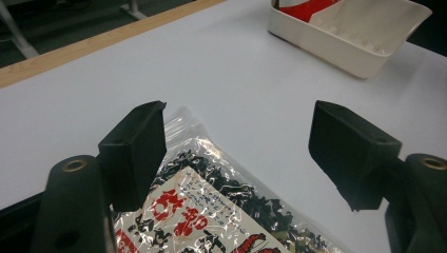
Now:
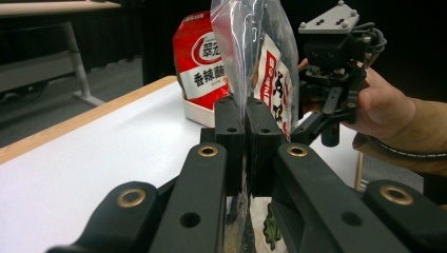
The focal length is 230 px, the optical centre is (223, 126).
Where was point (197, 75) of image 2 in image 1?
out of view
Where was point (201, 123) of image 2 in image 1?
[288, 40]
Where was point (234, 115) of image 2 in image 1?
moved
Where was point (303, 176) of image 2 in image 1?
on the gripper
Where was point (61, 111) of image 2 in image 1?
[110, 24]
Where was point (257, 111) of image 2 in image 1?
moved
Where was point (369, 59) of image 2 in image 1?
moved
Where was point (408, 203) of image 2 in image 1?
on the gripper
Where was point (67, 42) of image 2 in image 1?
out of view
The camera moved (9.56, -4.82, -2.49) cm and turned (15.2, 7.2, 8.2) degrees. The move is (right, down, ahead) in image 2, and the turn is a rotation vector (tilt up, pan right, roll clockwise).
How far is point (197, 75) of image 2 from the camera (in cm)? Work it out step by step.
Match in image 1: out of view, so can't triangulate
Estimated depth ≈ 46.4 cm
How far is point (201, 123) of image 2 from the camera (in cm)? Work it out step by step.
Match in image 1: (288, 40)
Lens distortion: small
Corrected for the turn = (288, 40) rotated by (-15.2, -7.2, -8.2) degrees = (247, 100)
Parallax in x = 247 - 201 = 46 px
Pixels from centre = 247 - 223 = 24 px
Depth = (focal length × move right - pixels from centre × move ahead) / parallax = (230 × 9.56 - 24 × (-2.49)) / 46 = (2198.8 - (-59.76)) / 46 = 2258.56 / 46 = 49.1 cm
